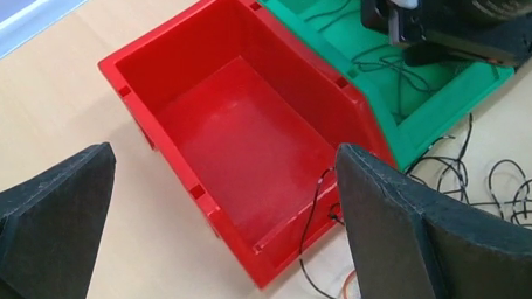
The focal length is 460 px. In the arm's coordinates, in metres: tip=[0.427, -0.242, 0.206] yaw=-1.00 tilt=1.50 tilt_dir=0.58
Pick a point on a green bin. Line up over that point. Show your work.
Green bin: at (395, 95)
Spot straight below the gripper: (264, 272)
Offset right in the picture: about 0.107 m
Offset up in the picture: about 0.141 m
Picture right, in the arm's axes = (cos(yaw), sin(yaw)) = (cos(-1.00), sin(-1.00)) = (0.540, -0.841)
Picture up, in the arm's axes = (-sin(yaw), cos(yaw)) = (0.841, 0.540)
Move = offset right * picture right + offset up * picture up = 0.107 * (0.540, -0.841) + 0.141 * (0.841, 0.540) = (0.176, -0.014) m
Goal = tip + move = (0.427, -0.242) + (0.176, -0.014) = (0.603, -0.256) m
Length of the move = sqrt(0.176^2 + (-0.014)^2) = 0.177 m
Lined up before moving (within 0.02 m)? 0.177 >= 0.02, so no
